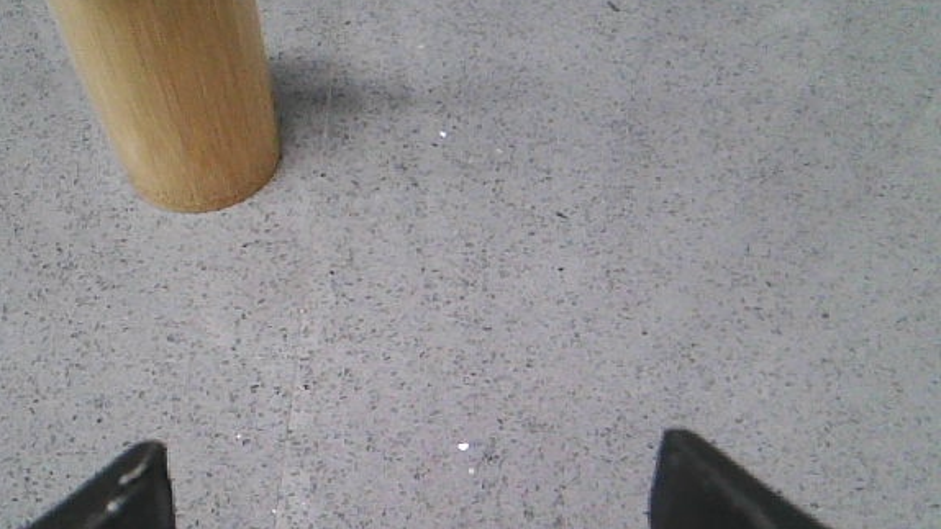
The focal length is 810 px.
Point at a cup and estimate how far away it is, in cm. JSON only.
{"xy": [159, 23], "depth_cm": 30.8}
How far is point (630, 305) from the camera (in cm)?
36.9
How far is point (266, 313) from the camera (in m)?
0.364
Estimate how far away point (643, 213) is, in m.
0.402
